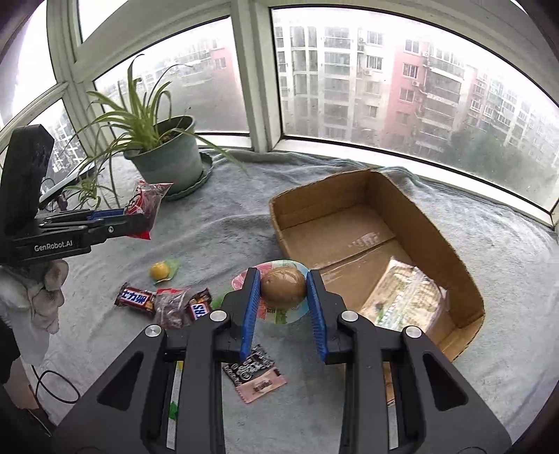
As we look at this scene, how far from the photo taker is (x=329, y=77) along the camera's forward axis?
1.034 ft

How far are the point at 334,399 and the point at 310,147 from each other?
16.43 inches

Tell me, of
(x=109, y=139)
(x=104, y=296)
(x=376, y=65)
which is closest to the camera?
(x=104, y=296)

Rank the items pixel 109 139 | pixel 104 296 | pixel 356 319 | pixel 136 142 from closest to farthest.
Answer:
pixel 356 319 < pixel 104 296 < pixel 136 142 < pixel 109 139

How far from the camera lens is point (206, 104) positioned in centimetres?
42.7

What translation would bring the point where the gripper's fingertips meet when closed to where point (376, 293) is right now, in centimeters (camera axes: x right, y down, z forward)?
(9.5, 3.6, 6.3)

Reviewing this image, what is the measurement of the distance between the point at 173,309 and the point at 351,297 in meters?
0.204

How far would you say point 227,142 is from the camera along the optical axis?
462 millimetres

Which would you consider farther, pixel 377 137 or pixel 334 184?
pixel 377 137

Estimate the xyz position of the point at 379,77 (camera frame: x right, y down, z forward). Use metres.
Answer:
(0.171, -0.248, 0.281)

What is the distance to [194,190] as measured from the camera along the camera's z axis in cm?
37.8

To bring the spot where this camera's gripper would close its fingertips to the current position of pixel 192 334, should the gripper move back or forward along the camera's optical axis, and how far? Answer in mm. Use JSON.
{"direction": "back", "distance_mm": 65}

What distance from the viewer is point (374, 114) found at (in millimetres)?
339

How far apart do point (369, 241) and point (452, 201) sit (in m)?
0.223

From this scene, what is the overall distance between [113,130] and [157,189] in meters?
0.716

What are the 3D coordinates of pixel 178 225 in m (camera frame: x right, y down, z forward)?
(-0.168, 0.008, 0.327)

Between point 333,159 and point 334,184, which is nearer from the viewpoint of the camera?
point 334,184

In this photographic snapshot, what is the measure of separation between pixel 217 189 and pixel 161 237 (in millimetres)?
133

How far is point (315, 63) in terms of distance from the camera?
303 mm

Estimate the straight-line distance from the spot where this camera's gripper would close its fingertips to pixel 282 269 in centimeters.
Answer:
1.2

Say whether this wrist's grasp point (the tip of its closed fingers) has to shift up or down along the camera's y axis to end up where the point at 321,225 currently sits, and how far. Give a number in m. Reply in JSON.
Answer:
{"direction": "up", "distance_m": 0.030}

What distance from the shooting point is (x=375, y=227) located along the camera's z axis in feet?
0.943

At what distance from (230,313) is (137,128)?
35.1 cm

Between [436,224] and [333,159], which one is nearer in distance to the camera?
[436,224]

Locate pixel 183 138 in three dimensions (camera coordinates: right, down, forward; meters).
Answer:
(-0.161, -0.137, 0.313)

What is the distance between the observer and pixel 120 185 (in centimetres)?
43.5

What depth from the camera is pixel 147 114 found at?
28.3 cm
